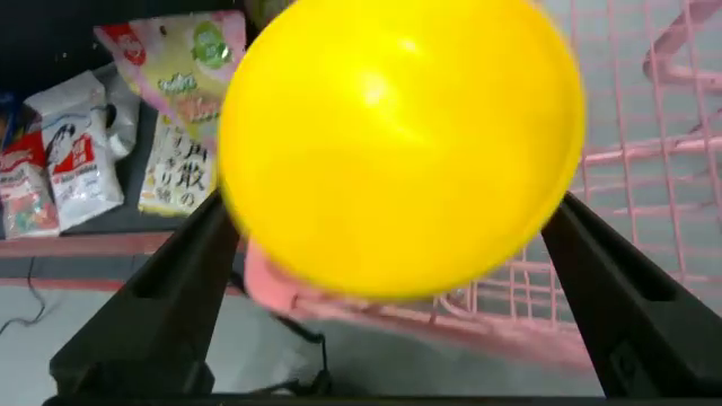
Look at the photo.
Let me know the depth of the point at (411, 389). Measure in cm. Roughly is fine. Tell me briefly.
The depth of the point at (411, 389) is 80 cm.

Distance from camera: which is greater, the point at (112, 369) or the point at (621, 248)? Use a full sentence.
Of the point at (112, 369) and the point at (621, 248), the one farther from the camera is the point at (621, 248).

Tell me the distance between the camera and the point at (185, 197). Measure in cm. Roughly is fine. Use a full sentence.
Relative to the camera, the point at (185, 197) sits at a depth of 49 cm.

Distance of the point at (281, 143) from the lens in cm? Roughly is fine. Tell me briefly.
The depth of the point at (281, 143) is 8 cm.

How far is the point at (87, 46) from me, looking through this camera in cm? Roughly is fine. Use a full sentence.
The point at (87, 46) appears at a camera distance of 60 cm.

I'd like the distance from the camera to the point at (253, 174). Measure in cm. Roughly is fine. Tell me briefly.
The depth of the point at (253, 174) is 8 cm.

